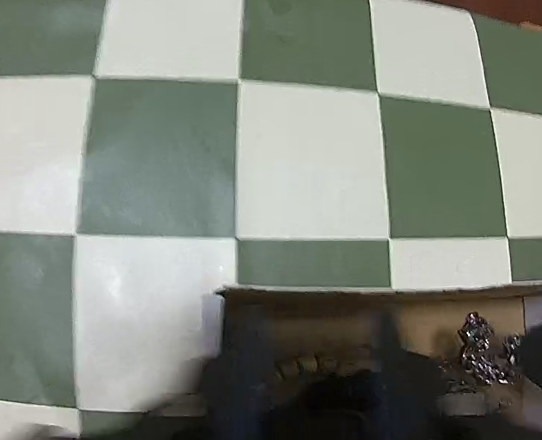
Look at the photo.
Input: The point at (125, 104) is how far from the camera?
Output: The range from the camera to the point at (125, 104) is 21.1 cm.
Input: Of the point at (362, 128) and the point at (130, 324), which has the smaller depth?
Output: Between the point at (362, 128) and the point at (130, 324), the lens is nearest to the point at (130, 324).
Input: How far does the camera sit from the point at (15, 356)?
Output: The camera depth at the point at (15, 356) is 18.0 cm.
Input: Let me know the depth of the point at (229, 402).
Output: The point at (229, 402) lies at roughly 9.1 cm from the camera.
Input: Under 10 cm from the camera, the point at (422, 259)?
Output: No
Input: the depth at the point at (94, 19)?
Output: The camera depth at the point at (94, 19) is 21.6 cm.
